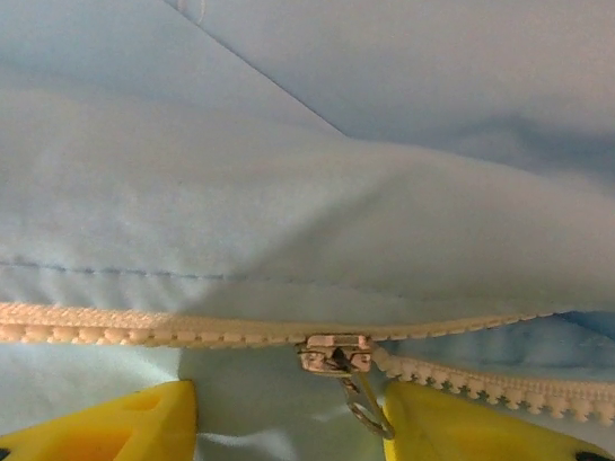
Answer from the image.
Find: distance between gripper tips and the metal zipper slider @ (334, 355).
approximately 2.0 cm
